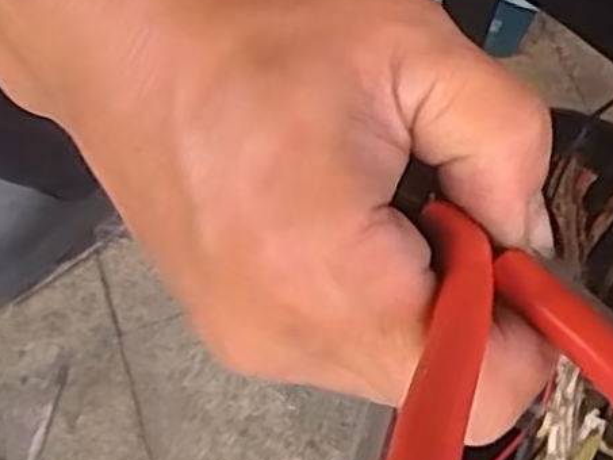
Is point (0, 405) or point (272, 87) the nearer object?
point (272, 87)

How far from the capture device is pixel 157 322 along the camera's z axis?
59.9 cm

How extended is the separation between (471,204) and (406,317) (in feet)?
0.10

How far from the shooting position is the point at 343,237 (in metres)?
0.14

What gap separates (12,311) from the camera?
0.59 meters

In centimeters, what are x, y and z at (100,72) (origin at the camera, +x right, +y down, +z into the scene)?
(-4.0, -3.1, 16.2)

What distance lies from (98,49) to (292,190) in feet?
0.17

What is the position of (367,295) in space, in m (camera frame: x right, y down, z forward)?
(0.010, 0.011, 0.143)

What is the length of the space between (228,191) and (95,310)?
1.552ft

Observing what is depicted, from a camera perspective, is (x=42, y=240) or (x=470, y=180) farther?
(x=42, y=240)

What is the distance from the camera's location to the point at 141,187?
162 millimetres

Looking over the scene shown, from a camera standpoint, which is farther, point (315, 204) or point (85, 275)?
point (85, 275)

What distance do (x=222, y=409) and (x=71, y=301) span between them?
0.13 m

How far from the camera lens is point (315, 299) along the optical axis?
0.468ft

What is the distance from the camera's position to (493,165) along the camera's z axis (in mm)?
158

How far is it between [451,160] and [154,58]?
59mm

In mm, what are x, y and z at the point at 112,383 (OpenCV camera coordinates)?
(-133, 105, 580)

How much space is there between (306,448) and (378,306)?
0.45 metres

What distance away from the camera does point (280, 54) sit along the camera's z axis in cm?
15.1

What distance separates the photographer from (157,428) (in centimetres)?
57.3

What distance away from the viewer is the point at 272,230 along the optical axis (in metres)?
0.14
